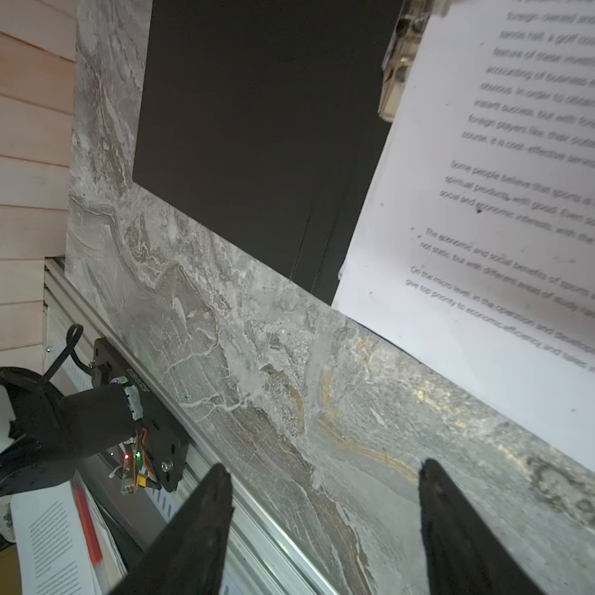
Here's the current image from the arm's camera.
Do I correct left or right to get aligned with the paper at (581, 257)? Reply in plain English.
Right!
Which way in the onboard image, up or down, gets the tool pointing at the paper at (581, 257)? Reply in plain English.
Move up in the image.
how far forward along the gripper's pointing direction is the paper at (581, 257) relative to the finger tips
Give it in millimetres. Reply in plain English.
The paper at (581, 257) is 64 mm ahead.
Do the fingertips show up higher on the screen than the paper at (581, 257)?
No.
